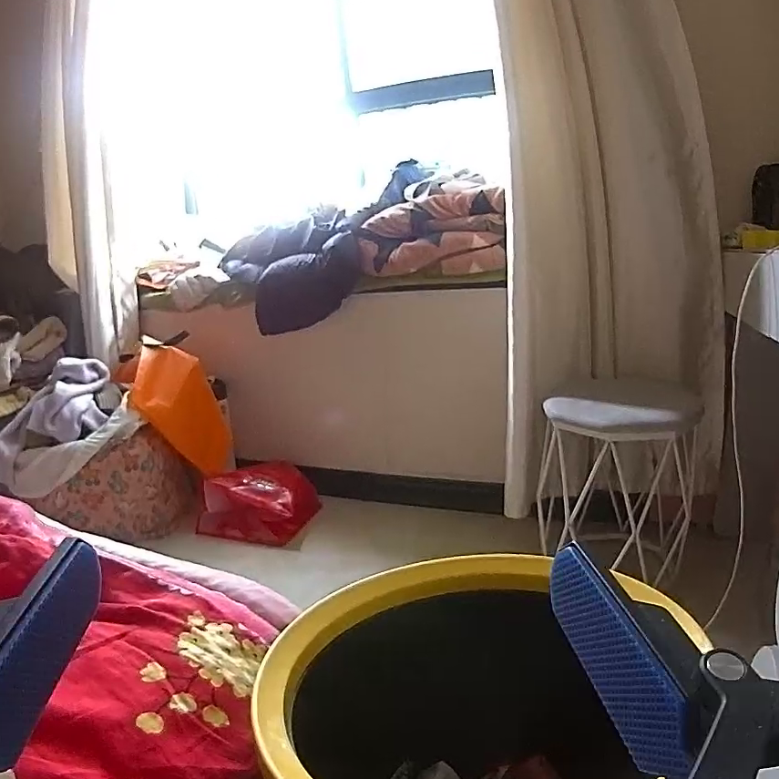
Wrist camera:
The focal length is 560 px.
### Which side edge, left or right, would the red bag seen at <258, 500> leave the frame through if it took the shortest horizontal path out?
left

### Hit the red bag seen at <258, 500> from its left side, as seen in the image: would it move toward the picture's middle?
yes

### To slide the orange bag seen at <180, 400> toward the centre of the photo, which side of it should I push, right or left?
left

